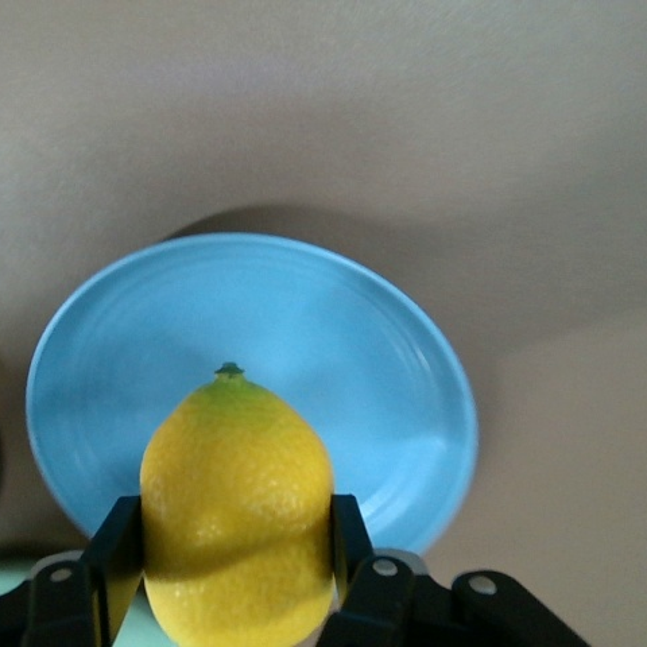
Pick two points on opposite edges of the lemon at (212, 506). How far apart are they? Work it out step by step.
Real size ≈ 5.3 cm
Edges: (142, 506), (329, 506)
Apparent size = 329 - 142 = 187 px
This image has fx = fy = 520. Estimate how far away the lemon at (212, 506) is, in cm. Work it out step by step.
Depth = focal length · real size / apparent size = 520 · 5.3 / 187 = 14.7 cm
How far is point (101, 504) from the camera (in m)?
0.27
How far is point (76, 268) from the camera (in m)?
0.24
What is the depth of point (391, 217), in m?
0.21
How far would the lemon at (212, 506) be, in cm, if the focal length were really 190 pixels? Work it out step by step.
Depth = focal length · real size / apparent size = 190 · 5.3 / 187 = 5.4 cm
